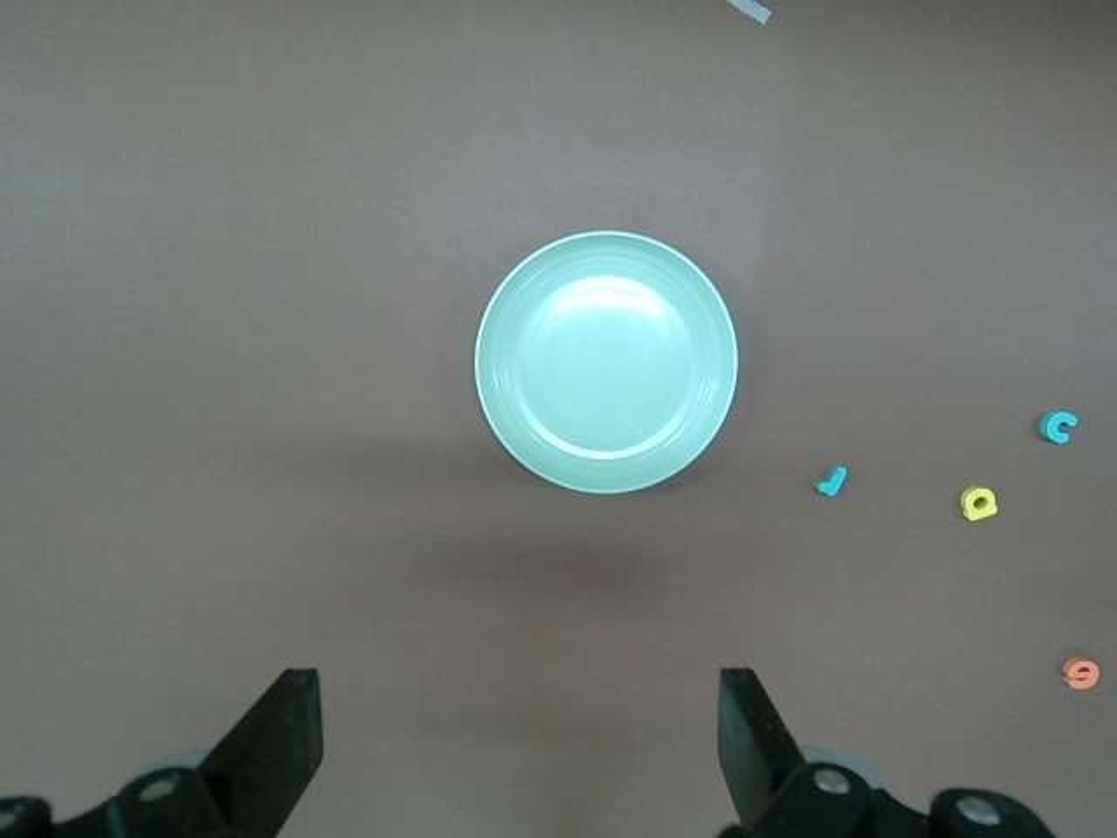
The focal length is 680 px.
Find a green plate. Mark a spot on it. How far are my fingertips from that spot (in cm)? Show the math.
Where the fingertips would meet: pixel (521, 682), depth ≈ 16.4 cm
Green plate: pixel (606, 364), depth ≈ 52.8 cm
Forward = object depth - fingertip depth = 52.8 - 16.4 = 36.4 cm
Right of the fingertips ≈ 4.3 cm
Down from the fingertips ≈ -11.1 cm
Total distance = √(forward² + right² + down²) = √(36.4² + 4.3² + (-11.1)²) = 38.3 cm
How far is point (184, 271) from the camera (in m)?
0.52
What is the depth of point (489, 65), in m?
0.50
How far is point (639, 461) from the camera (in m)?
0.53
